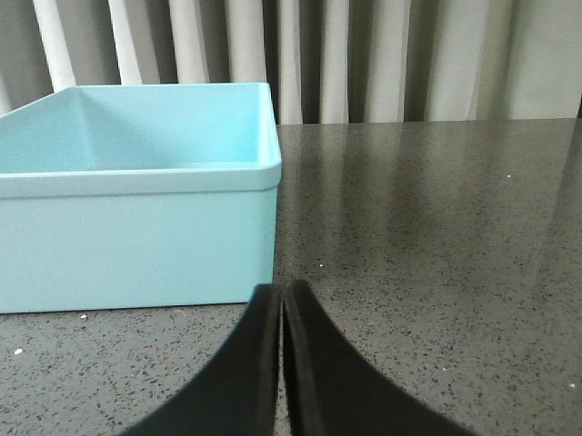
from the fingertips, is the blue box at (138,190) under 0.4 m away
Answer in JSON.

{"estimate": true}

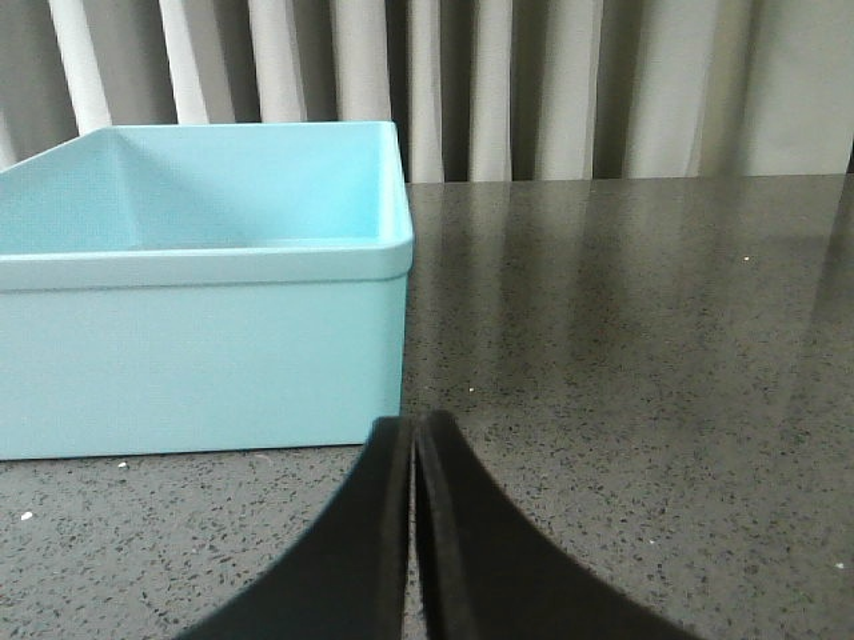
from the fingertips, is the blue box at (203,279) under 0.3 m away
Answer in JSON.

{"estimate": true}

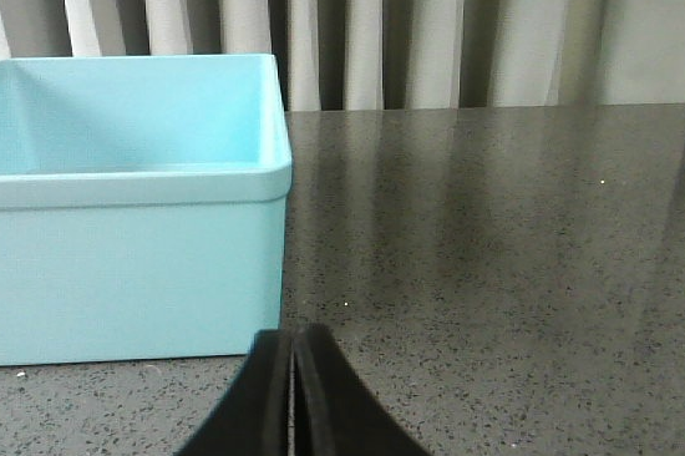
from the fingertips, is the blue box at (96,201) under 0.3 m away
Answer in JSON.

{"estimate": true}

